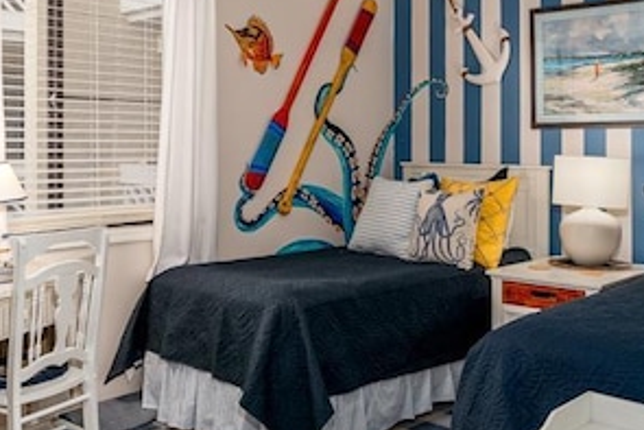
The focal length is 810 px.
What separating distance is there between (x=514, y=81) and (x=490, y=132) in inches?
12.9

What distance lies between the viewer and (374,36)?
5.02 m

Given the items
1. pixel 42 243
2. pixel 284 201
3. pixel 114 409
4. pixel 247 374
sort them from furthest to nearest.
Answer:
pixel 284 201, pixel 114 409, pixel 247 374, pixel 42 243

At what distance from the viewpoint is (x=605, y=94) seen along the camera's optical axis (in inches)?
163

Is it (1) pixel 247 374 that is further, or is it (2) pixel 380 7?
(2) pixel 380 7

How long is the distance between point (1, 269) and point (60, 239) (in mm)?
266

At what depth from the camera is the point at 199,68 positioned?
3891 mm

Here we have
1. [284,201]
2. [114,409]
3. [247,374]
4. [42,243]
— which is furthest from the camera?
[284,201]

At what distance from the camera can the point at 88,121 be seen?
366cm

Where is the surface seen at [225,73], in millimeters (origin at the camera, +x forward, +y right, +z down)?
(4186, -505, -748)

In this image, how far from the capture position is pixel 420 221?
13.5ft

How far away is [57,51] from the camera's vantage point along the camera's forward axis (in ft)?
11.5

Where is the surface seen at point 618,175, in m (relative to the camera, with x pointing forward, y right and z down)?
(3.91, 1.44, -0.20)

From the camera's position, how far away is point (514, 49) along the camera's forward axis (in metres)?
4.50

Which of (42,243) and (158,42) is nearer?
(42,243)

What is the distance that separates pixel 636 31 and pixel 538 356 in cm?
231

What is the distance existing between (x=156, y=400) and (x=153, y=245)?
693 millimetres

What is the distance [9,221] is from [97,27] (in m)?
0.95

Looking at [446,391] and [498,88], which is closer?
[446,391]

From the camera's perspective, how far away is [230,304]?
11.0 feet

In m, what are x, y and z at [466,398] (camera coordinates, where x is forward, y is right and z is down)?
(2.52, 0.44, 0.55)

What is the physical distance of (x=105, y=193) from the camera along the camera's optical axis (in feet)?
12.4

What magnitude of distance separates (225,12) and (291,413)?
6.95 ft
